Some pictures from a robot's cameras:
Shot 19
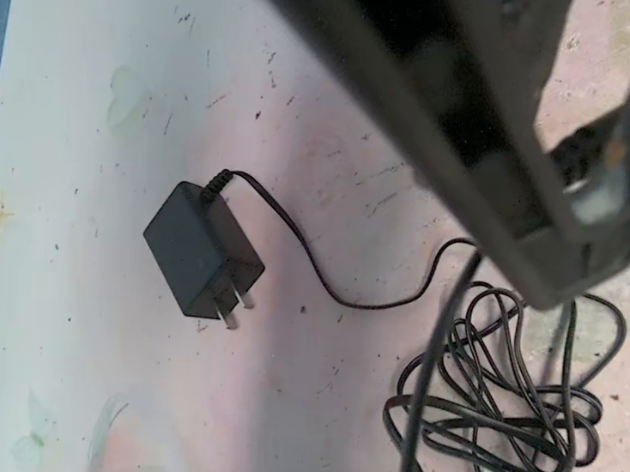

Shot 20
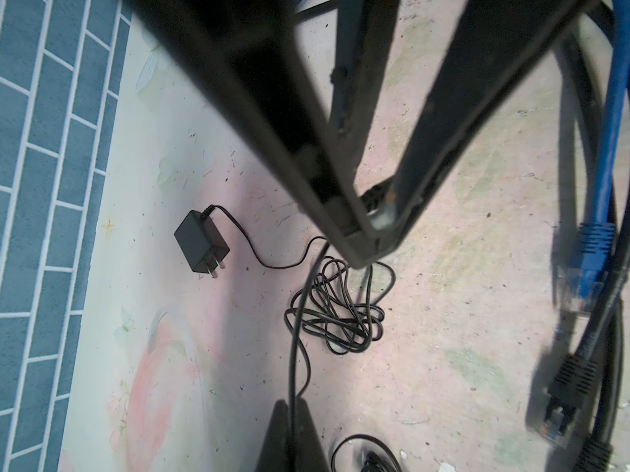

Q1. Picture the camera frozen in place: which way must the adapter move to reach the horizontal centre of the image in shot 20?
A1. Right

